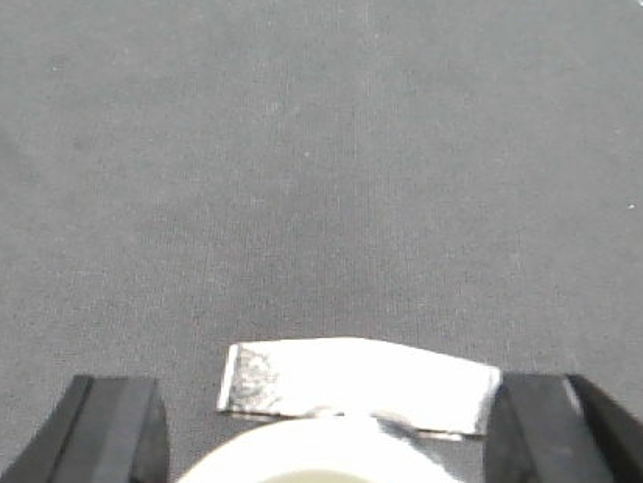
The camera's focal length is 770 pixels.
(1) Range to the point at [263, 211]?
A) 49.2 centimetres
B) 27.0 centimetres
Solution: A
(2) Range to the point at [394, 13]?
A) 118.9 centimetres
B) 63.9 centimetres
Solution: B
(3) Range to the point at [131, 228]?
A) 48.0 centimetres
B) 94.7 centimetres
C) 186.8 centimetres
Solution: A
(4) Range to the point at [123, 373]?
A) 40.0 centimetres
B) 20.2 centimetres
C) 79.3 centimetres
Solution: A
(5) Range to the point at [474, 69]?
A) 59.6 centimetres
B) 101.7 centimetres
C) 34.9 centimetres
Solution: A
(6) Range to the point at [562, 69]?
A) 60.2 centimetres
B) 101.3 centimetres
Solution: A
